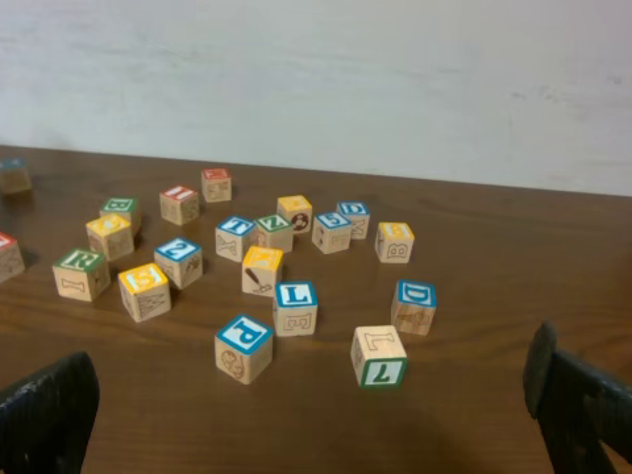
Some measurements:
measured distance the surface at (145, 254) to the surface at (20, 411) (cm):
36
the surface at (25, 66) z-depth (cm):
54
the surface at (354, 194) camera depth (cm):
57
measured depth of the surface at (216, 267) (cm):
40
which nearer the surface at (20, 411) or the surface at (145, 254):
surface at (20, 411)
